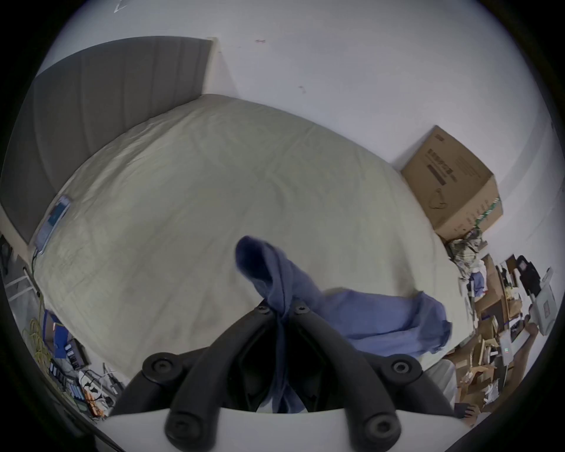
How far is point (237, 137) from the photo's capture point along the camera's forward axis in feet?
1.567

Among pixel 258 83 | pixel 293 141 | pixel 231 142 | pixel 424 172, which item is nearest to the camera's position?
pixel 231 142

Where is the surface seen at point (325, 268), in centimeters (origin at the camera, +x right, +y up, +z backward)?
(8.2, -8.0, -30.6)

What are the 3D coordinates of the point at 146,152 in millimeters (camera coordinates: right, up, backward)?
(-359, 195, -316)

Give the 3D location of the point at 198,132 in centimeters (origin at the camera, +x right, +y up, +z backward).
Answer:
(-27.0, 30.3, -43.6)

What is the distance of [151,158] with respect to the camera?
0.311 meters

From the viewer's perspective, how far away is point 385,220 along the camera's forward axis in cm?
49.2

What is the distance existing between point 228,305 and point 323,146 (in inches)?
27.26

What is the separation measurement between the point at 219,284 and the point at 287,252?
132mm

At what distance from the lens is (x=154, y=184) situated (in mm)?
276

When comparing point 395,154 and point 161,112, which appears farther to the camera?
point 395,154

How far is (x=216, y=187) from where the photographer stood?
1.078 ft

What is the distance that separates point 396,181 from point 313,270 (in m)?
0.902

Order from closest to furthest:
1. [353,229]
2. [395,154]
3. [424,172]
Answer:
[353,229], [424,172], [395,154]

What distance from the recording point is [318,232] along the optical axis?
0.352m

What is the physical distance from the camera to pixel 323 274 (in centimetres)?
29.7

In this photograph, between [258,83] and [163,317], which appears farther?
[258,83]

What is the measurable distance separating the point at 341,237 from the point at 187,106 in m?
0.863

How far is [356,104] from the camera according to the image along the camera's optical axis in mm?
773

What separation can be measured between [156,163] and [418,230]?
3.106 ft

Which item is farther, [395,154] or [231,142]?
[395,154]

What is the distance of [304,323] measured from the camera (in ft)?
0.252

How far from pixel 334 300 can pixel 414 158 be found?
128.2 cm
